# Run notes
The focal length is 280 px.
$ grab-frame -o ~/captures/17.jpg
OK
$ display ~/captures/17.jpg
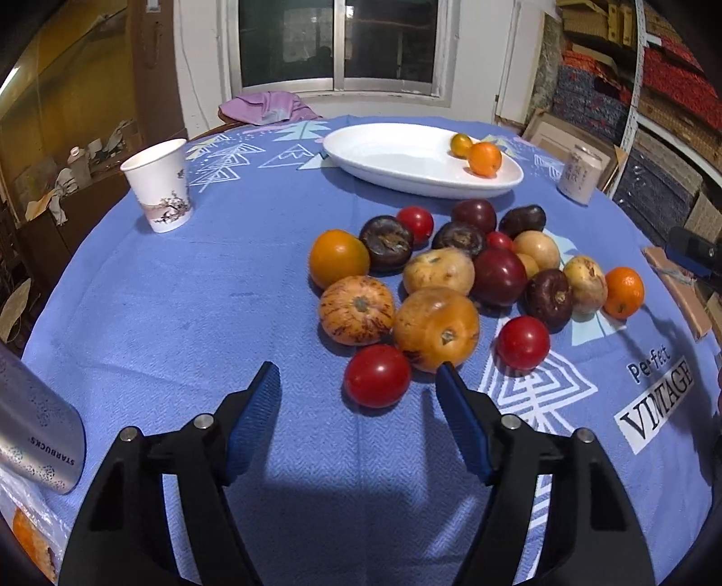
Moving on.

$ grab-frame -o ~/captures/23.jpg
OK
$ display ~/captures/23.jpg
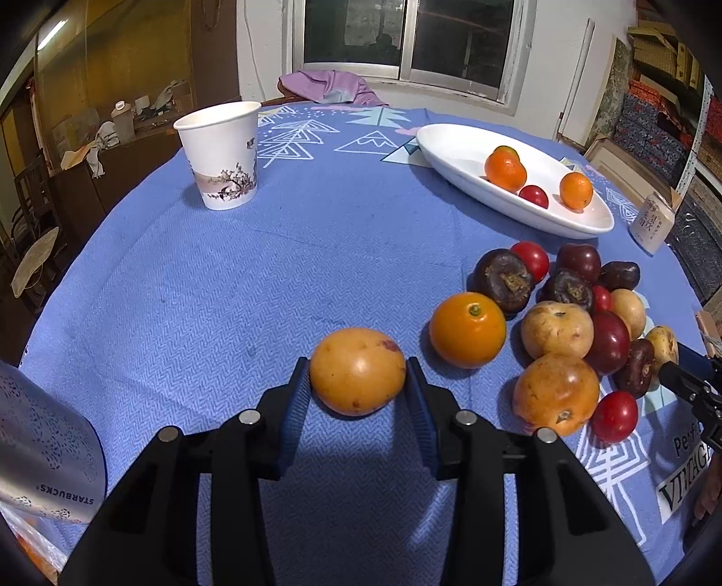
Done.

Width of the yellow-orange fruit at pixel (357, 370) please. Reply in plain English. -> A grasp on the yellow-orange fruit at pixel (357, 370) requires a jaw opening of about 3.9 cm.
